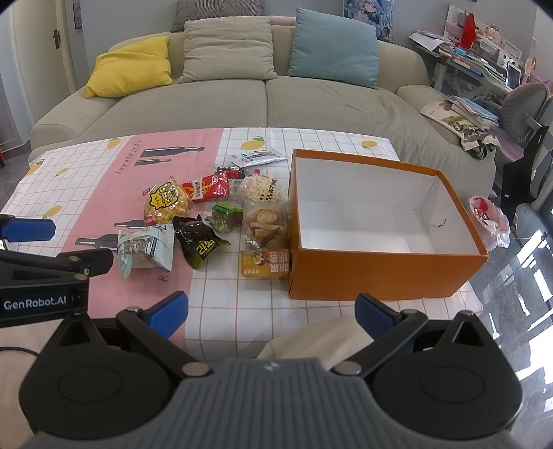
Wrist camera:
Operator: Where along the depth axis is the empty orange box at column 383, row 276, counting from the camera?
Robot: 12.2 in
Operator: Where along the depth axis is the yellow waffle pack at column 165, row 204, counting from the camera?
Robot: 17.1 in
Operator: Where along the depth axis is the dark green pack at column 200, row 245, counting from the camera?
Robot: 15.3 in
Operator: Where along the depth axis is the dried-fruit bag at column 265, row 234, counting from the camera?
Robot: 14.7 in
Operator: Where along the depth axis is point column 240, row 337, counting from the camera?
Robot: 12.6 in
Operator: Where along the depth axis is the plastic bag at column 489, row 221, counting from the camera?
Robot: 30.9 in
